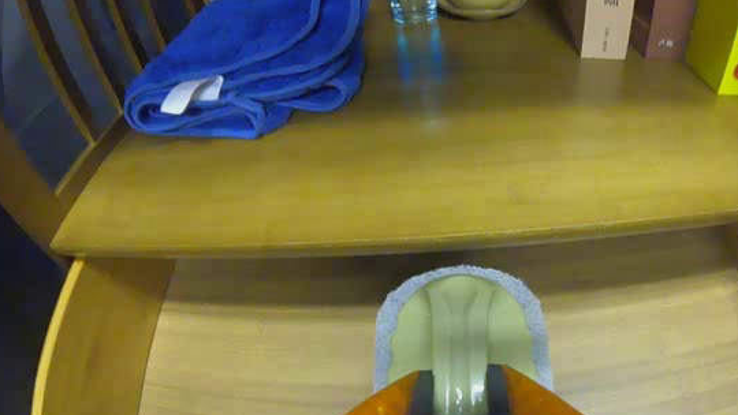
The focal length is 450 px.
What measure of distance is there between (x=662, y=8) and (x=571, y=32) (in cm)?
9.5

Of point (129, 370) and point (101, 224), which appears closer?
point (101, 224)

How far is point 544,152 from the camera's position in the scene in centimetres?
24.4

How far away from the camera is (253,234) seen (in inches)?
9.49

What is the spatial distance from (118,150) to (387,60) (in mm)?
252

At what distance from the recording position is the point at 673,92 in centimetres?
26.8

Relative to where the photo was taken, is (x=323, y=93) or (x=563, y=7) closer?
(x=323, y=93)

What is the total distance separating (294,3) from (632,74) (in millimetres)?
270

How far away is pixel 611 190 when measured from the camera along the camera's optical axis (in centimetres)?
21.2

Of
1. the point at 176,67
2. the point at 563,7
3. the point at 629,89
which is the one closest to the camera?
the point at 629,89

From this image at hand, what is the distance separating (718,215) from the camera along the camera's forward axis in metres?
0.185

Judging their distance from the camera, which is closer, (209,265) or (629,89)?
(629,89)

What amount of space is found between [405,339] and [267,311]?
21.0cm

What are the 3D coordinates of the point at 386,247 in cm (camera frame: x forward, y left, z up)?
(22.2, -0.8, -2.3)

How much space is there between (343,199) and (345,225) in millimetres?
21

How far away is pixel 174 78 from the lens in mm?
301

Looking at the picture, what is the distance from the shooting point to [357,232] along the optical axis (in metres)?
0.227

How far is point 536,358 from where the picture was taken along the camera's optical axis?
0.157m

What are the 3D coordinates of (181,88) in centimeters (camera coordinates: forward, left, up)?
(29.1, 13.9, 9.5)

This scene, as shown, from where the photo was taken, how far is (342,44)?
0.961ft

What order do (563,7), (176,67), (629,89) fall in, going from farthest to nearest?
(563,7)
(176,67)
(629,89)

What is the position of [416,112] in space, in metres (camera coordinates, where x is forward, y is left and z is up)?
(0.297, -0.031, 0.074)

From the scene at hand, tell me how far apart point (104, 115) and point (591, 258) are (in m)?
0.439
